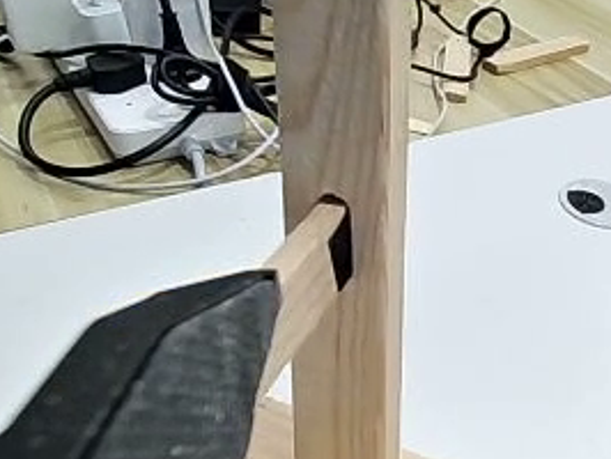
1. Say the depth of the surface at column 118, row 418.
2.6 in
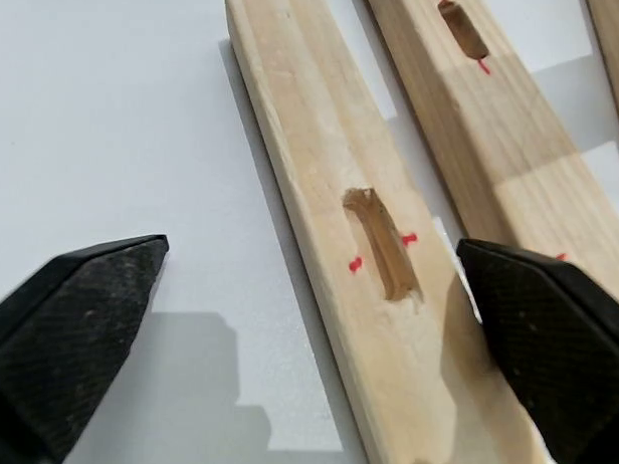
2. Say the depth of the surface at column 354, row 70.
4.4 in
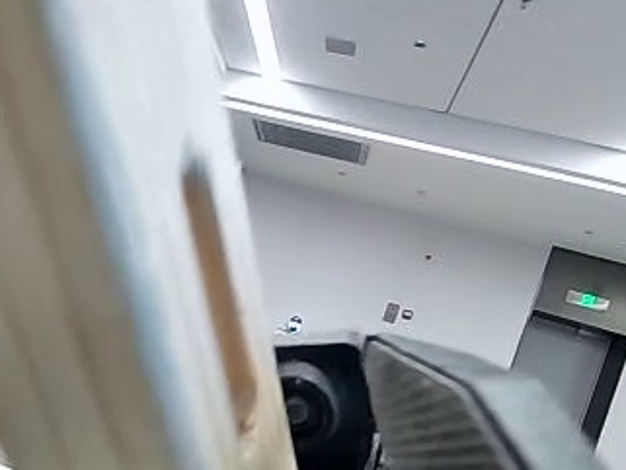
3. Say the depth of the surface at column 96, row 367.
2.3 in
